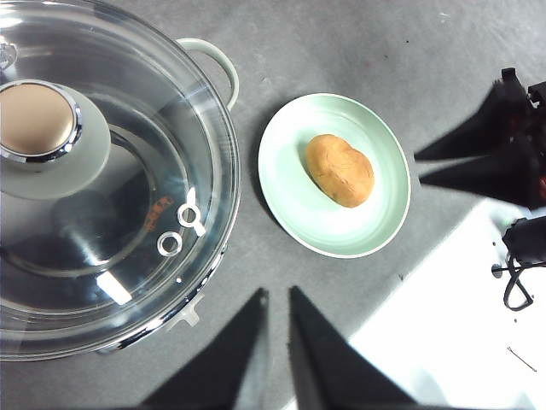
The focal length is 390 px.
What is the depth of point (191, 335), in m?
0.384
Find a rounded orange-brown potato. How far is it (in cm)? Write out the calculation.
Position in the image: (339, 168)
Endpoints: (307, 146), (370, 193)
Apparent size = sqrt((370 - 307)**2 + (193 - 146)**2) = 79 px
Actual size ~ 9.2 cm
Depth = focal length * actual size / apparent size = 390 * 9.2 / 79 = 45.4 cm
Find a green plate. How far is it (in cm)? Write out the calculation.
Position in the image: (336, 231)
Endpoints: (296, 99), (372, 252)
Apparent size = sqrt((372 - 296)**2 + (252 - 99)**2) = 171 px
Actual size ~ 20.5 cm
Depth = focal length * actual size / apparent size = 390 * 20.5 / 171 = 46.8 cm
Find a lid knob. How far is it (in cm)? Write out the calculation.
Position in the image: (40, 115)
Endpoints: (40, 81), (40, 162)
Apparent size = 162 - 81 = 81 px
Actual size ~ 4.4 cm
Depth = focal length * actual size / apparent size = 390 * 4.4 / 81 = 21.2 cm
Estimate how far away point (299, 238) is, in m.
0.432
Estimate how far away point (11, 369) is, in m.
0.327
